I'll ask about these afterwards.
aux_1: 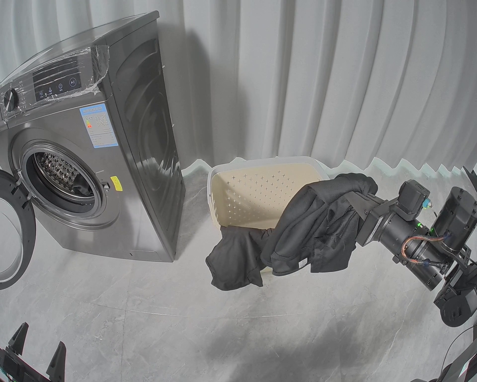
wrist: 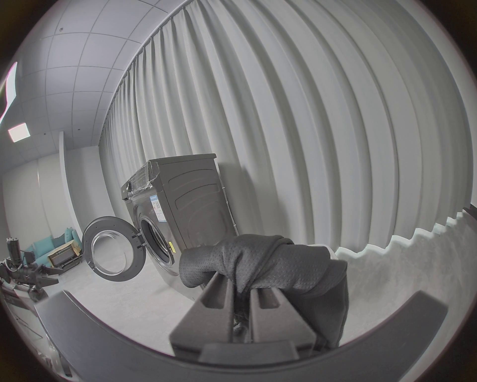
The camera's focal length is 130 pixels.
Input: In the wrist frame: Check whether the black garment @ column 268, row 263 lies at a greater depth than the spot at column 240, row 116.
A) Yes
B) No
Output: B
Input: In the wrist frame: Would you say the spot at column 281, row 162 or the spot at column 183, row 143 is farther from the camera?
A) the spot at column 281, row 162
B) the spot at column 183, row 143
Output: B
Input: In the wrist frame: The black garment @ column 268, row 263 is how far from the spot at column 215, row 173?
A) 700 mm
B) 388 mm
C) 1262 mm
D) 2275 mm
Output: A
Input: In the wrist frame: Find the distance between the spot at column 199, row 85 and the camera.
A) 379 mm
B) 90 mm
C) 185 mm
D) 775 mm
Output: D
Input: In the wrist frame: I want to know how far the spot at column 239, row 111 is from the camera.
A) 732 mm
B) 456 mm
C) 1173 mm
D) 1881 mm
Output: A
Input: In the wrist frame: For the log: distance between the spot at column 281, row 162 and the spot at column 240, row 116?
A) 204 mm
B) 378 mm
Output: B
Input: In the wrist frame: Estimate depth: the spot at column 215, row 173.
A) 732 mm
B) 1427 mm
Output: A
